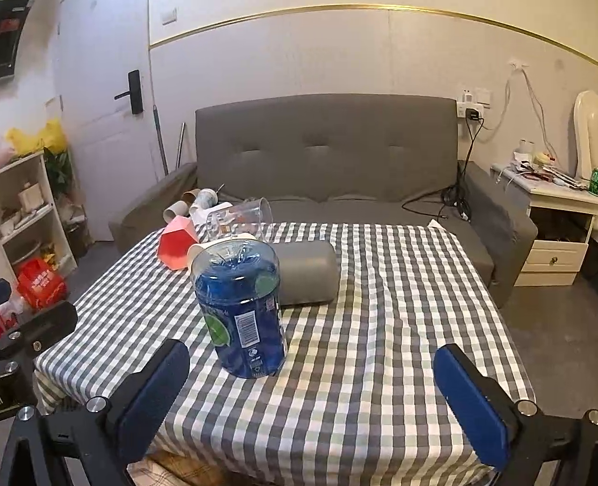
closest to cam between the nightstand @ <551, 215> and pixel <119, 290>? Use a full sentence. Looking at the nightstand @ <551, 215> and pixel <119, 290>, the camera sits closer to pixel <119, 290>.
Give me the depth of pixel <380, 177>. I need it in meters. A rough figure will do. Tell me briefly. Along the camera's viewing axis, pixel <380, 177> is 1.15 meters out.
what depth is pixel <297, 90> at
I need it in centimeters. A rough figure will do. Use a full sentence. Seen from the camera, pixel <297, 90> lies at a depth of 118 centimeters.
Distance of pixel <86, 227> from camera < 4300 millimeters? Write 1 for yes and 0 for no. 1
